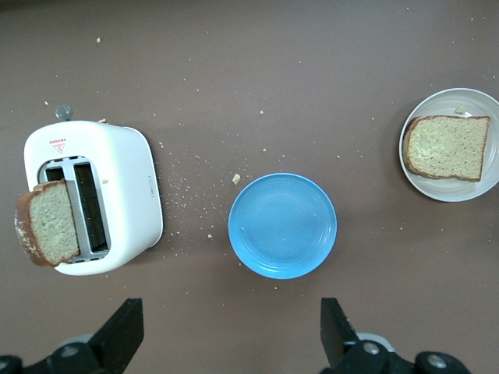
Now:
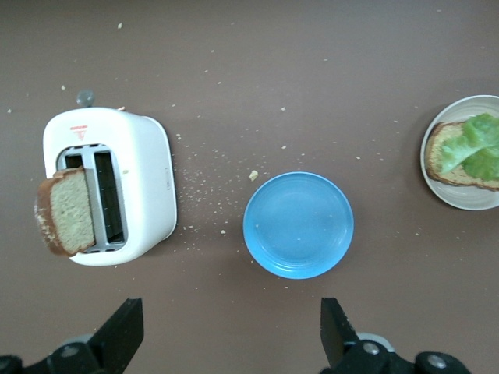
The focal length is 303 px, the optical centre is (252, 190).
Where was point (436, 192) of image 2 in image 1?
[416, 185]
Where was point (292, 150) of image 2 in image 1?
[273, 152]
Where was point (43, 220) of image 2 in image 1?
[23, 232]
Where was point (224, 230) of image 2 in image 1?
[211, 234]
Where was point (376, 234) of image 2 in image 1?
[360, 231]
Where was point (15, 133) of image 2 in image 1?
[2, 150]
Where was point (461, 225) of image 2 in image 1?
[444, 217]
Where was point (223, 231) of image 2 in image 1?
[210, 235]
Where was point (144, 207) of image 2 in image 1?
[126, 215]
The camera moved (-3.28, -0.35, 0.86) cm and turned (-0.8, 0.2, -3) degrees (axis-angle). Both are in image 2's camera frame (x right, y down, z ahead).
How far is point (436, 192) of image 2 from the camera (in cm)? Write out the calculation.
In image 1: (416, 185)
Lens distortion: small
Corrected for the turn = (416, 185) rotated by (0.8, -0.2, 3) degrees = (415, 189)
Shift in x = 415 - 436 = -21 px
Pixels from centre = 415 - 252 = 163 px
Depth = (focal length × move right - pixels from centre × move ahead) / shift = (303 × (-3.28) - 163 × 0.86) / (-21) = (-993.84 - 140.18) / (-21) = -1134.02 / (-21) = 54.0 cm
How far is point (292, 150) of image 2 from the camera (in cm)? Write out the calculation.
In image 1: (273, 152)
Lens distortion: small
Corrected for the turn = (273, 152) rotated by (0.8, -0.2, 3) degrees = (274, 149)
Shift in x = 274 - 292 = -18 px
Pixels from centre = 274 - 252 = 22 px
Depth = (focal length × move right - pixels from centre × move ahead) / shift = (303 × (-3.28) - 22 × 0.86) / (-18) = (-993.84 - 18.92) / (-18) = -1012.76 / (-18) = 56.3 cm
